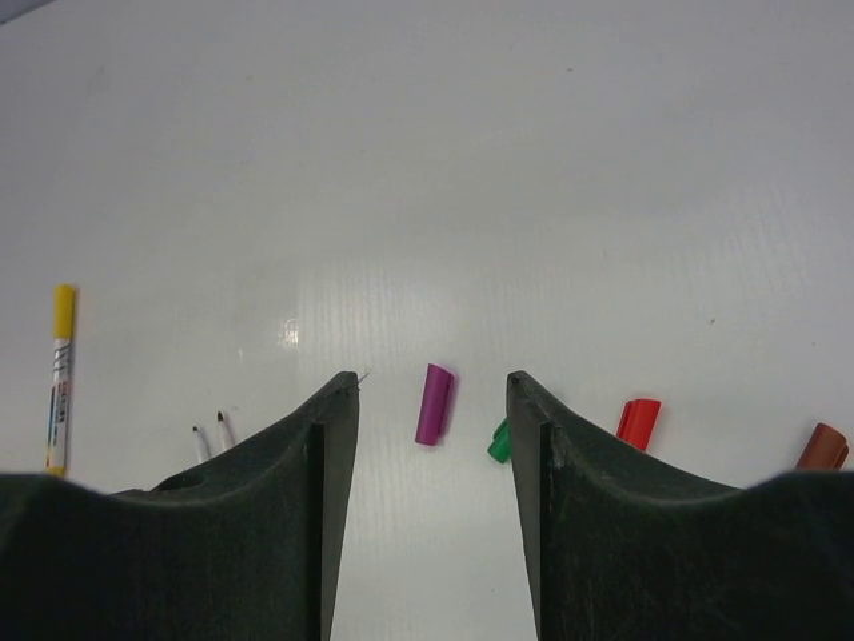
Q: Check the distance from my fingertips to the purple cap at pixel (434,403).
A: 0.123 meters.
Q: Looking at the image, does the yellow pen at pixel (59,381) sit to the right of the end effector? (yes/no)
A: No.
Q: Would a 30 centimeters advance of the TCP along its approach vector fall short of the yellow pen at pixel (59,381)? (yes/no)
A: No.
